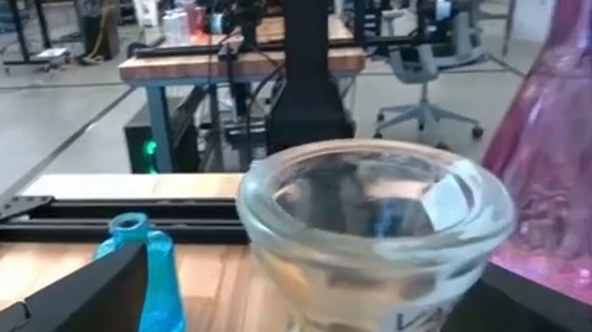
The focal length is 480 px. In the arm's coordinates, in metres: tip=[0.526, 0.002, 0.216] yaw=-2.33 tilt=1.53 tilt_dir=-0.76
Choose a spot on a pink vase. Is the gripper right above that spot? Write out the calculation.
Pink vase: at (563, 157)
Spot straight below the gripper: below the picture
Gap right in the picture ≈ 0.101 m
Gap up in the picture ≈ 0.062 m
Picture right, in the arm's axes = (cos(yaw), sin(yaw)) = (cos(-2.33), sin(-2.33)) = (-0.688, -0.725)
Picture up, in the arm's axes = (-sin(yaw), cos(yaw)) = (0.725, -0.688)
Move = gap right × picture right + gap up × picture up = 0.101 × (-0.688, -0.725) + 0.062 × (0.725, -0.688) = (-0.025, -0.116) m
Goal = tip + move = (0.526, 0.002) + (-0.025, -0.116) = (0.501, -0.114) m
Distance to move = √((-0.025)² + (-0.116)²) = 0.119 m
Lined up (within 0.02 m)? 0.119 ≥ 0.02, so no
